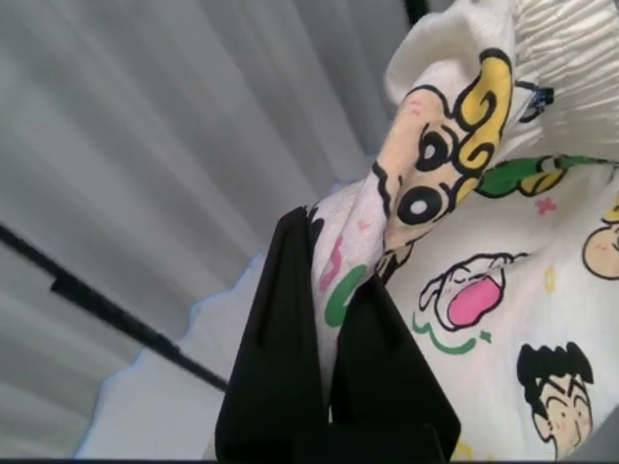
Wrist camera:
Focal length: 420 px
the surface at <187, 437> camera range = 113 cm.
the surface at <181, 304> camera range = 142 cm.
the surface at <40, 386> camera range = 129 cm.
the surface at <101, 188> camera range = 111 cm.
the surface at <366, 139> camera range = 165 cm.
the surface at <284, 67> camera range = 124 cm.
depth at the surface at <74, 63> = 92 cm.
